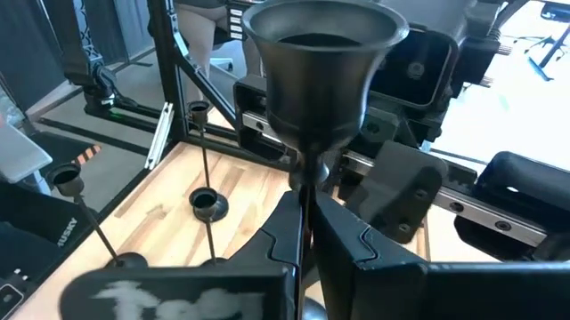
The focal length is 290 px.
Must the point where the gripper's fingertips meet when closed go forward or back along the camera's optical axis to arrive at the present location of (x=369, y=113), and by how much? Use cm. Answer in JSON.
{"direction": "forward", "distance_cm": 4.5}

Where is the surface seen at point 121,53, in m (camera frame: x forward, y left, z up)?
(2.750, 1.553, 1.001)

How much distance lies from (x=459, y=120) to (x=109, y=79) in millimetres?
2717

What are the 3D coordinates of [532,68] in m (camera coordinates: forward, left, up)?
(3.682, -3.206, 1.160)

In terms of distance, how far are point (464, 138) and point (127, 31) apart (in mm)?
3165

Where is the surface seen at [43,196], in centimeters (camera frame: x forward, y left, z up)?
(79.7, 67.0, -10.9)

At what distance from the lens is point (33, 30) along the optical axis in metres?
2.000

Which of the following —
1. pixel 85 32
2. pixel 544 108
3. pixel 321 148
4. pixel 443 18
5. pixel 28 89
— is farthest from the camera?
pixel 544 108

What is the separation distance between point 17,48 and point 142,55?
3.623ft

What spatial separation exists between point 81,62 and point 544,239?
0.761 metres

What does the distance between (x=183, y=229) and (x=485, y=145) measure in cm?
253.7

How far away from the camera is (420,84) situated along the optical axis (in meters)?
0.142

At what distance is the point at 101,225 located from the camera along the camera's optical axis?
0.515m

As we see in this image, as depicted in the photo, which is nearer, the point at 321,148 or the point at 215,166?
the point at 321,148

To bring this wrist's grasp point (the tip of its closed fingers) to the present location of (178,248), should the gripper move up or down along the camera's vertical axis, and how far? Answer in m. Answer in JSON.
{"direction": "down", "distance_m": 0.138}

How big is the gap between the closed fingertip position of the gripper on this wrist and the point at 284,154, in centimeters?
9.8

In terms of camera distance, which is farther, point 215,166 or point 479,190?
point 215,166

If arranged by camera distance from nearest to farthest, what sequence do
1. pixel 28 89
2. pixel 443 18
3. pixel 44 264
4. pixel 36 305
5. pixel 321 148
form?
pixel 321 148
pixel 443 18
pixel 36 305
pixel 44 264
pixel 28 89

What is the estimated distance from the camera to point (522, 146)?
2.308 m

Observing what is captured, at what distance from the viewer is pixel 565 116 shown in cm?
277.5

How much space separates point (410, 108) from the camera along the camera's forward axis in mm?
152

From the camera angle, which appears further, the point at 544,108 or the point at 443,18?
the point at 544,108

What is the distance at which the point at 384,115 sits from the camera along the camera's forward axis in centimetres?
15.0

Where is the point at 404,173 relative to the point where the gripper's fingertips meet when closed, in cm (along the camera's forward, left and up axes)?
(2.0, -4.4, 1.1)

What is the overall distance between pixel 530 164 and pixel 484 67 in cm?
4.8

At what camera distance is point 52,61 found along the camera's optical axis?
2185mm

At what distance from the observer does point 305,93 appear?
0.078 meters
